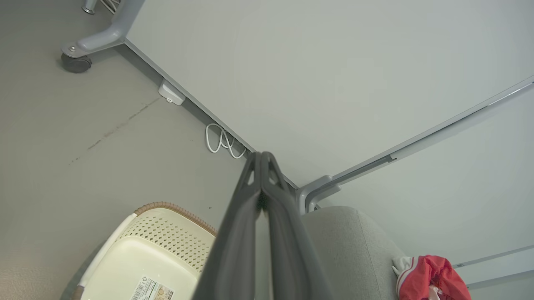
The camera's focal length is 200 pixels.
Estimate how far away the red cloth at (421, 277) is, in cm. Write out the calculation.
Physical span ≈ 15.0 cm
Edges: (398, 277), (460, 277)
Span in the image = 460 - 398 = 62 px
Depth = focal length × physical span / span in the image = 200 × 15.0 / 62 = 48.4 cm
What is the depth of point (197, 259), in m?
0.474
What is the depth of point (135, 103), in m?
0.641
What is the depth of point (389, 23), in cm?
54.9
